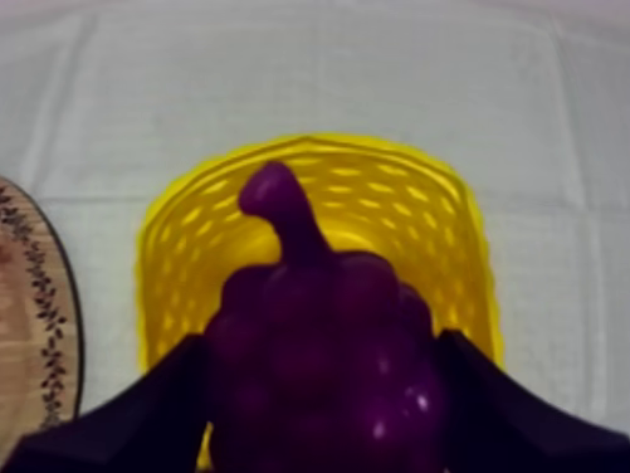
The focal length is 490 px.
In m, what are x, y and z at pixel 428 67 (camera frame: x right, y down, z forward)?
(0.094, -0.142, 0.385)

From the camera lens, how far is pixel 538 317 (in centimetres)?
33.4

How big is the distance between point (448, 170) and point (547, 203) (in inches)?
6.09

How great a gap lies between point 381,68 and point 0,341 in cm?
37.7

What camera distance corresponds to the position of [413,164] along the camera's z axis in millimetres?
262

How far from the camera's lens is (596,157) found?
0.37 metres

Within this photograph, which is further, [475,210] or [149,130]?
[149,130]

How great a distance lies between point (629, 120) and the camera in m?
0.38

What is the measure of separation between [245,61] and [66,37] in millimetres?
183

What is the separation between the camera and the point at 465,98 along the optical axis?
1.242 feet

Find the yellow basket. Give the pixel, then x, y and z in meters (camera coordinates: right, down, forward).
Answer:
[320, 147], at (0.003, -0.048, 0.261)

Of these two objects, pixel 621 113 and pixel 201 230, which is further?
pixel 621 113

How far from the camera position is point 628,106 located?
384mm

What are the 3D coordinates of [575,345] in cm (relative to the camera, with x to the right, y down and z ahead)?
(19.7, 8.3, 32.8)

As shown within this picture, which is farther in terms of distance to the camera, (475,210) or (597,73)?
(597,73)

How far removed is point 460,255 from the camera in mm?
269

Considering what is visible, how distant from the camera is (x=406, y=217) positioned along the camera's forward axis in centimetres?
30.7

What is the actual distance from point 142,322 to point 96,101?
23.9 centimetres
